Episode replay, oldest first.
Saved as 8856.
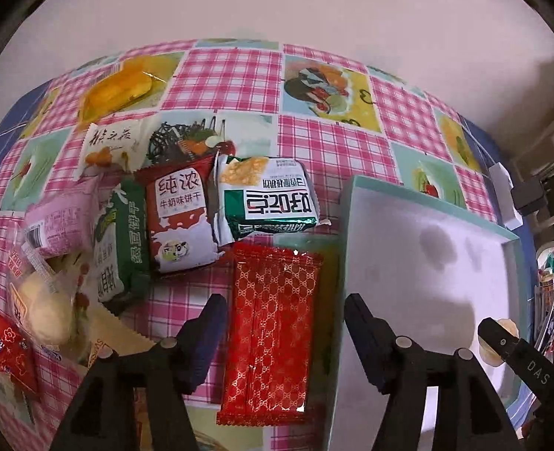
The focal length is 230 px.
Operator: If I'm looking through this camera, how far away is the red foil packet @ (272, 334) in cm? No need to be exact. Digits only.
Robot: 13
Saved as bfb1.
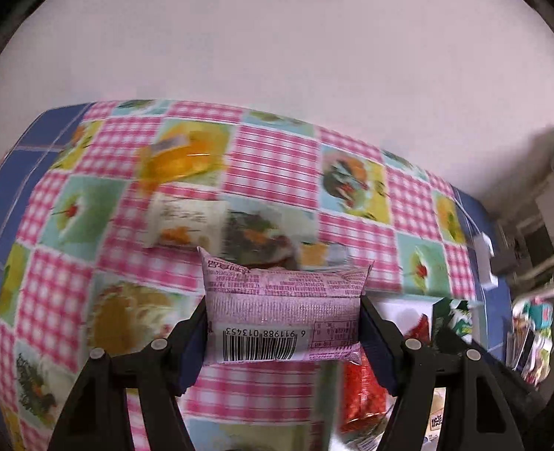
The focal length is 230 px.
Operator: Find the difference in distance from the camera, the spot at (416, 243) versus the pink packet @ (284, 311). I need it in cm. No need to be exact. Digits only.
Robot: 22
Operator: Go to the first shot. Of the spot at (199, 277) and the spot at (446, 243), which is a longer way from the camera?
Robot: spot at (446, 243)
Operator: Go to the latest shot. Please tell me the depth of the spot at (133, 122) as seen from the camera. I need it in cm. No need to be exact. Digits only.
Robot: 29
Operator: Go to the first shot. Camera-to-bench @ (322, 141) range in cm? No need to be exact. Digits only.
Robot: 21
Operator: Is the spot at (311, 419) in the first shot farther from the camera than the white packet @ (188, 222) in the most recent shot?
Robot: nope
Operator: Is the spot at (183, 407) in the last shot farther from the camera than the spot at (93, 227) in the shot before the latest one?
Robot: yep
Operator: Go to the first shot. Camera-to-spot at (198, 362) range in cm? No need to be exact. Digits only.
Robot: 7
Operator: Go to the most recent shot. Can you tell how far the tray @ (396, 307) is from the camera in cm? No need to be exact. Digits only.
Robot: 24
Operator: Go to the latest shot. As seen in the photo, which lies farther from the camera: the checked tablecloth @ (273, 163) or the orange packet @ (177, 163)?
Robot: checked tablecloth
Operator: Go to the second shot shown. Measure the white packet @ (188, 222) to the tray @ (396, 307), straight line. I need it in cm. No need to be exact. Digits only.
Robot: 26
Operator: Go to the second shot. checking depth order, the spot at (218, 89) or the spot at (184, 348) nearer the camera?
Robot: spot at (184, 348)
